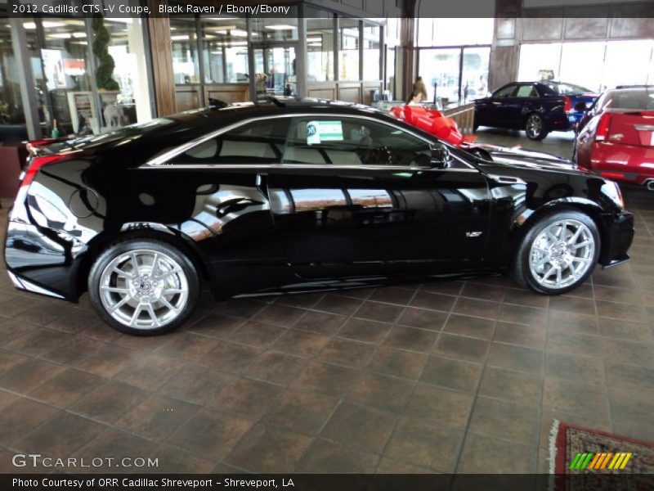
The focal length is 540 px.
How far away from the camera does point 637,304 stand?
4.08 metres

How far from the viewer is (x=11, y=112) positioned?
7.61 meters

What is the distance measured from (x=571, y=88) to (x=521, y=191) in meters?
12.0

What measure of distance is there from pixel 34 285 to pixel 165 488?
1.85 m

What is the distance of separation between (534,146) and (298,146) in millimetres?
10521

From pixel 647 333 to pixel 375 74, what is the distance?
13692 mm

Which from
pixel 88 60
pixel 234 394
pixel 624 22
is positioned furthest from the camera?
pixel 624 22

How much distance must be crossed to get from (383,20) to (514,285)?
546 inches

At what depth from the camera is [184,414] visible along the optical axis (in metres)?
2.76

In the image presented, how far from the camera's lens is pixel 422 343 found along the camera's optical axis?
11.4 feet

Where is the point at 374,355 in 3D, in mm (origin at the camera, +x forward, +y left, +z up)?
(3322, -293, -673)

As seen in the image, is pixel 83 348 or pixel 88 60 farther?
pixel 88 60

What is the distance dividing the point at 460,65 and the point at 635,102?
669 inches

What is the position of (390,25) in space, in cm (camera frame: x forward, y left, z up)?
(1858, -217, 751)

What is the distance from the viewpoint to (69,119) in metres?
8.30

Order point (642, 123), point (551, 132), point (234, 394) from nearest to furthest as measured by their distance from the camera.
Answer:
point (234, 394) < point (642, 123) < point (551, 132)

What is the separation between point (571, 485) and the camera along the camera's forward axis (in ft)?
7.48

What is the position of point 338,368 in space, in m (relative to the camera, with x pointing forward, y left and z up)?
(3.18, -0.07, -0.72)

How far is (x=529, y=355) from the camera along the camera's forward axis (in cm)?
333

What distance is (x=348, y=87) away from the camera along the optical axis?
14406 millimetres

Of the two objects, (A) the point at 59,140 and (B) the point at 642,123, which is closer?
(A) the point at 59,140

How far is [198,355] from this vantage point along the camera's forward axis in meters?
3.35

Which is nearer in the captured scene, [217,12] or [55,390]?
[55,390]
